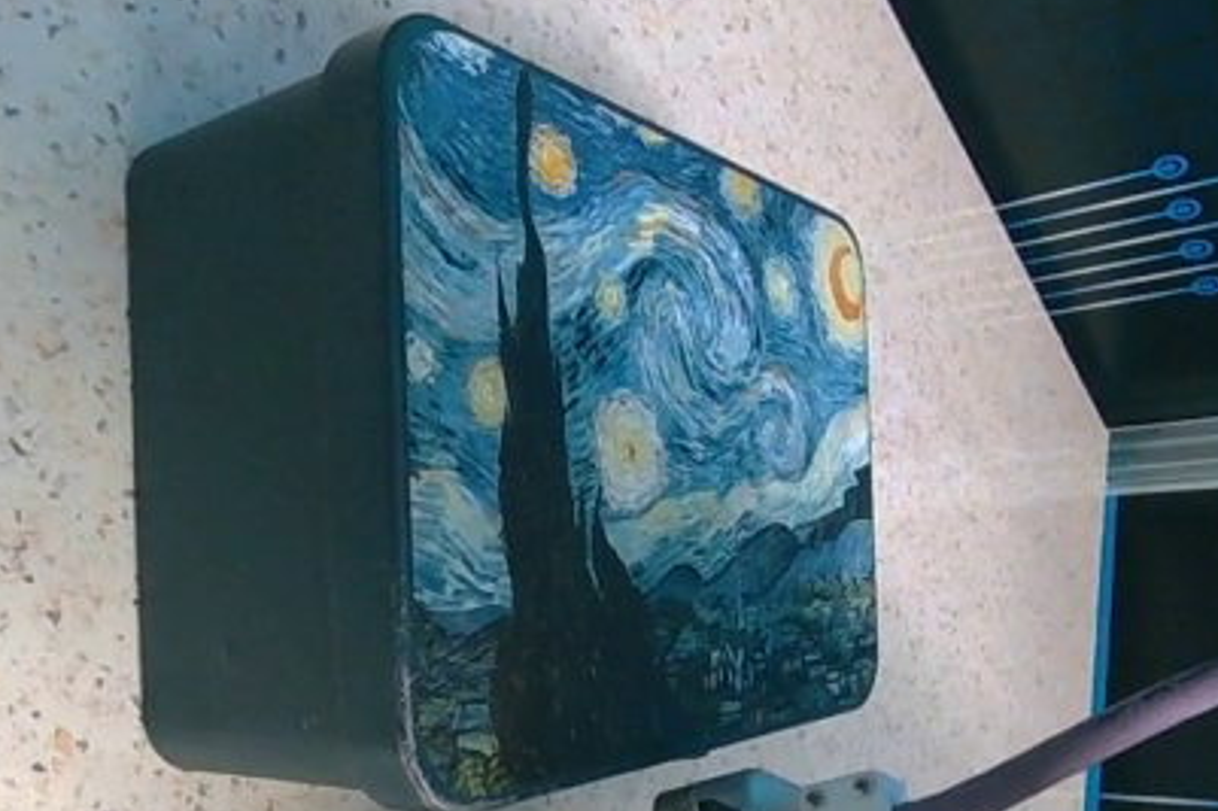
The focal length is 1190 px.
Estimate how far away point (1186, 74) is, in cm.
58.1
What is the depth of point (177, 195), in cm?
21.4
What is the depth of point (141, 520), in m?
0.22
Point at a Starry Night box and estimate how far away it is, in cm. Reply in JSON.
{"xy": [502, 375], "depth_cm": 19.8}
